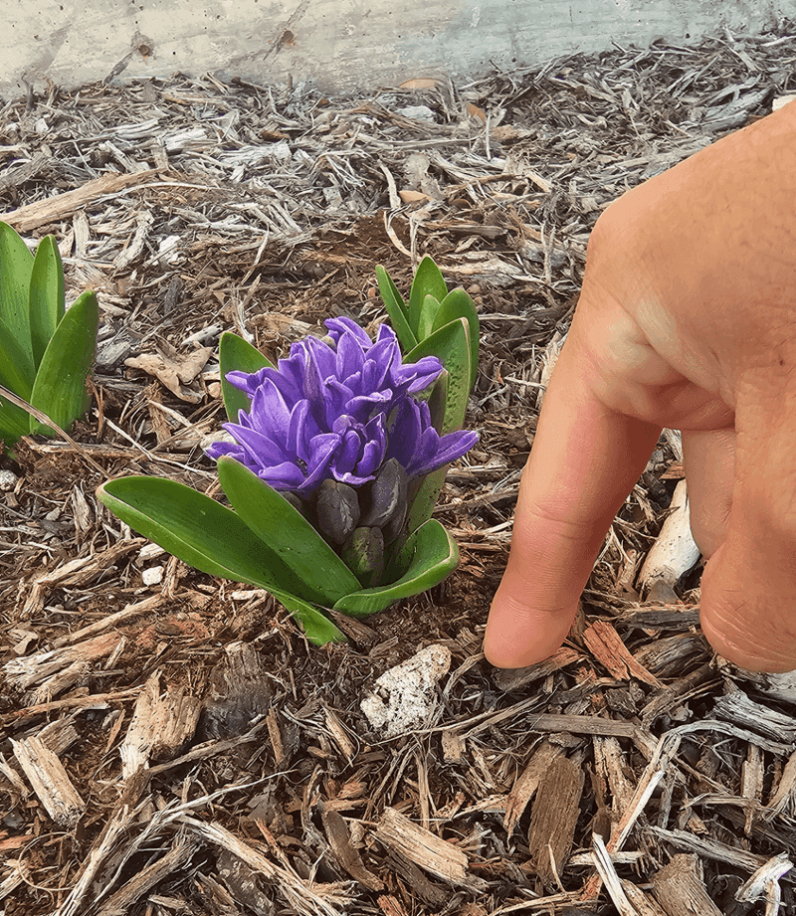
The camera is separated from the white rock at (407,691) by 13 in.
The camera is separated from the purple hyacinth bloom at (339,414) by 11 in.
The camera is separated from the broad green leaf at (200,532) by 12 in.
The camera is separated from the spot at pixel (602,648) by 13 in.
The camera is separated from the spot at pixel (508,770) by 12 in.
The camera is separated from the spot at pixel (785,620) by 9 in.
